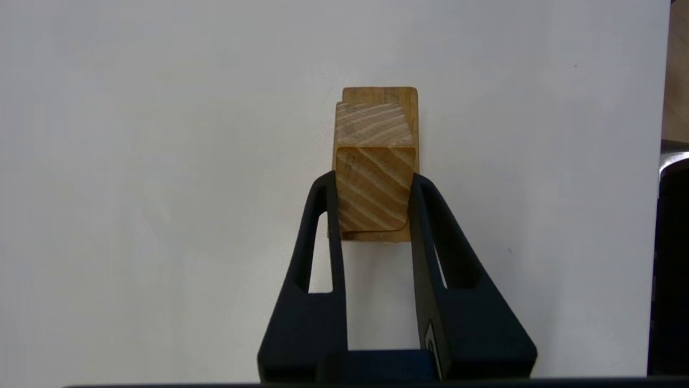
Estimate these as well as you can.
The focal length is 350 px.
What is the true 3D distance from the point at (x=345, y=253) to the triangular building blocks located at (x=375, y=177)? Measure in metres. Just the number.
0.056
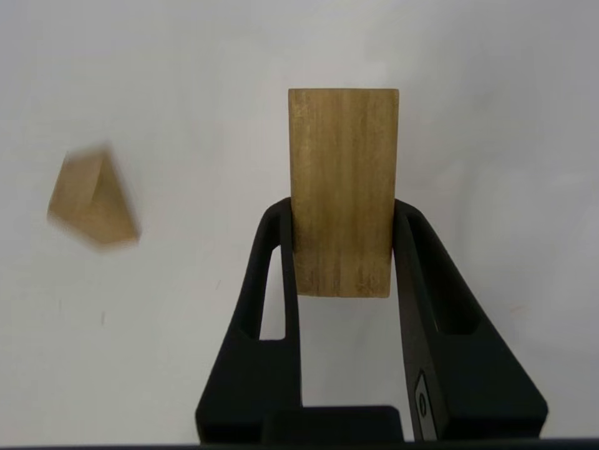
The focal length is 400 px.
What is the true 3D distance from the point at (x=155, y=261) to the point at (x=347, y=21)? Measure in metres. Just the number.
0.143
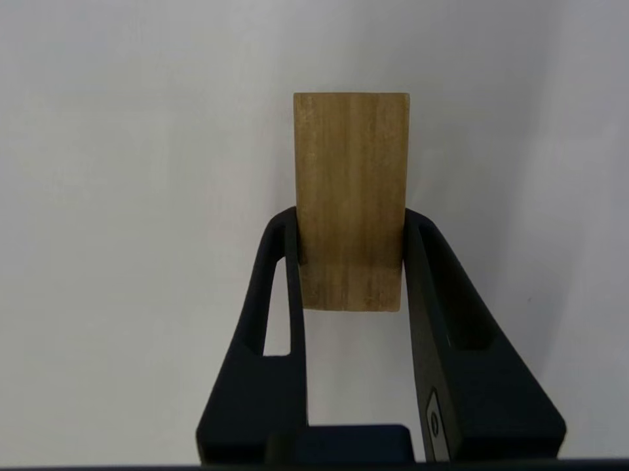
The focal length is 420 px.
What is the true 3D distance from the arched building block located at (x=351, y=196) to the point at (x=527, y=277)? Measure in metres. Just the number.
0.085
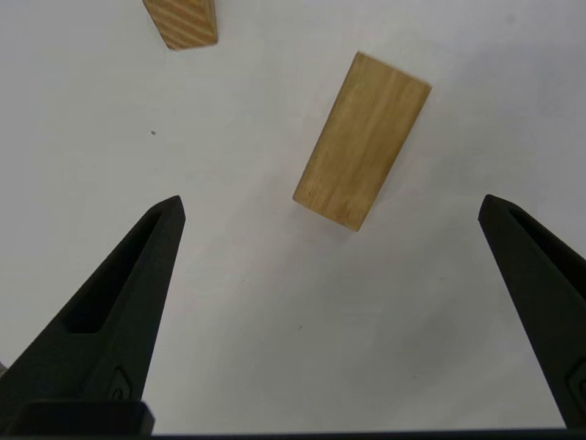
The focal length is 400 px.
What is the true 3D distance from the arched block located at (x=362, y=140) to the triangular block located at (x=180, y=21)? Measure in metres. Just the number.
0.097
